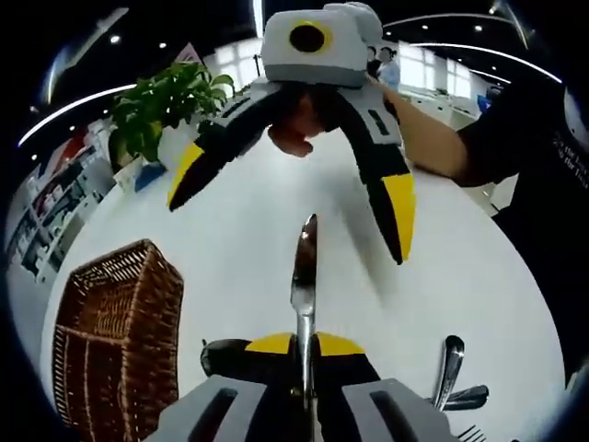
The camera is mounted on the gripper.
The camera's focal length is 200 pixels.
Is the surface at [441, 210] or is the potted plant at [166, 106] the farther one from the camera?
the potted plant at [166, 106]

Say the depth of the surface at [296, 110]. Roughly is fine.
approx. 6 inches

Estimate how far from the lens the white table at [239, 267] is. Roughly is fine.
approx. 7 inches

